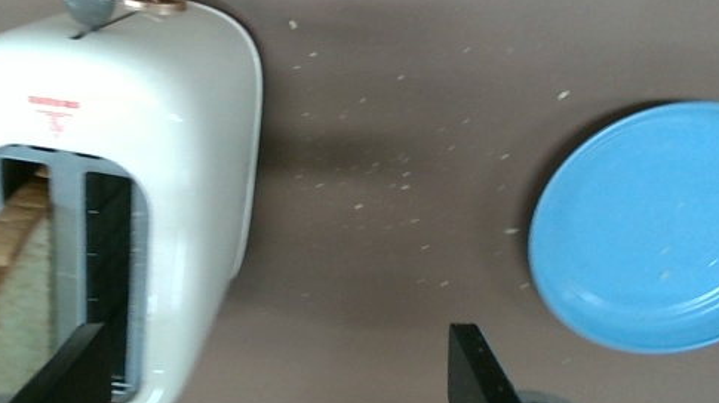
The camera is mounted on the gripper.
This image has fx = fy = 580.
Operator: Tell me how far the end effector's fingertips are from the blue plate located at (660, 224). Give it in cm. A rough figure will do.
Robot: Around 37 centimeters to the blue plate located at (660, 224).
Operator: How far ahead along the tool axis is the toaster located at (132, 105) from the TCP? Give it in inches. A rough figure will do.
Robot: Around 4 inches forward.
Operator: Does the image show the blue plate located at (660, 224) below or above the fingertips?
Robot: In the image, the blue plate located at (660, 224) is above the fingertips.
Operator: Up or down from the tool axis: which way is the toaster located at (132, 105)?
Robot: In the gripper's frame, pointing straight at the toaster located at (132, 105) requires the gripper to move up.
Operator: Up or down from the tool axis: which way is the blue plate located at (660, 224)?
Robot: In the gripper's own frame, the vertical direction toward the blue plate located at (660, 224) is down.
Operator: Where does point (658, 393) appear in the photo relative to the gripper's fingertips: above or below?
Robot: In the photo, point (658, 393) is below the gripper's fingertips.
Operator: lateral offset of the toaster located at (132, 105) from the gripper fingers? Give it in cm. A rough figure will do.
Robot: Estimate: 7 centimeters left.
